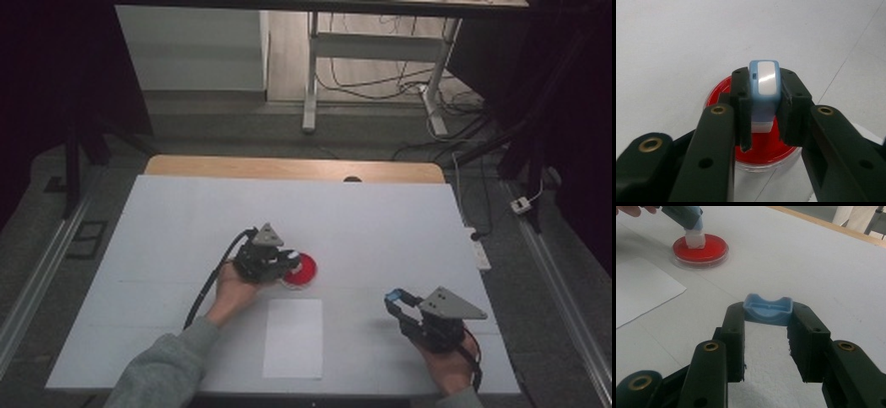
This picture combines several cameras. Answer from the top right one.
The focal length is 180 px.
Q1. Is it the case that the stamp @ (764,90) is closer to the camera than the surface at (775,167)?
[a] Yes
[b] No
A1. a

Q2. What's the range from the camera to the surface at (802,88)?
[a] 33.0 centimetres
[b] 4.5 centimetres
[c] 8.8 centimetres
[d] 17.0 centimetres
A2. c

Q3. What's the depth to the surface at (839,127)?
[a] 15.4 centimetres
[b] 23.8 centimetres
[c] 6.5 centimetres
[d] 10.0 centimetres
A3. c

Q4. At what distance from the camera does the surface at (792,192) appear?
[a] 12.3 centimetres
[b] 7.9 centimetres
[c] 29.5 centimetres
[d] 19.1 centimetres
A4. a

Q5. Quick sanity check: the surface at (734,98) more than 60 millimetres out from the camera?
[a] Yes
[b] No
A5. a

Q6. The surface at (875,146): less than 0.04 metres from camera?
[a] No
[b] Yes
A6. a

